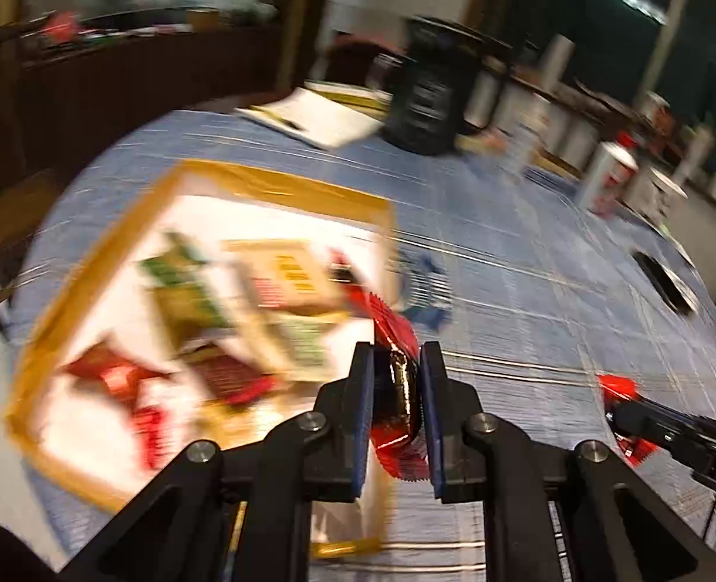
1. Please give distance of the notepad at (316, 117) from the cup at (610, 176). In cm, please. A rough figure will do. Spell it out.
Fifty-six centimetres.
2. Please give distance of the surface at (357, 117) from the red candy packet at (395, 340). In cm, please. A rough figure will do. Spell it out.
Sixty centimetres.
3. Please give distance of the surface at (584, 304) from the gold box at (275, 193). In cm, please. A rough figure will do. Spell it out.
Thirty-eight centimetres.
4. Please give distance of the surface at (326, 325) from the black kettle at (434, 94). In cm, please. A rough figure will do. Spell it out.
Forty-four centimetres.
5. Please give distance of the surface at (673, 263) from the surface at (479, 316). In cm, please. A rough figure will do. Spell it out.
Sixty-three centimetres.
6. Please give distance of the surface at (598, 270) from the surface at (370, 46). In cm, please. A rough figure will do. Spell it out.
One hundred sixty-six centimetres.
